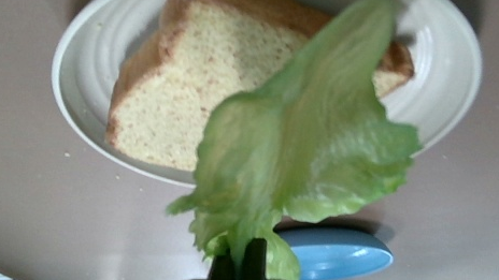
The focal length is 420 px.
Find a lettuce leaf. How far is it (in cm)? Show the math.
Pixel: (305, 148)
Opposite edges: (260, 87), (367, 203)
Span in the image = sqrt((367 - 260)^2 + (203 - 87)^2) = 158 px
Physical span: about 5.7 cm
Depth = focal length * physical span / span in the image = 420 * 5.7 / 158 = 15.2 cm
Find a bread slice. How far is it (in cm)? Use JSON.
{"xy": [229, 30], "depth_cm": 15.3}
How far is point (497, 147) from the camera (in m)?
0.31
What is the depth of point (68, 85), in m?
0.18
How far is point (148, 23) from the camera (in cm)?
17.5
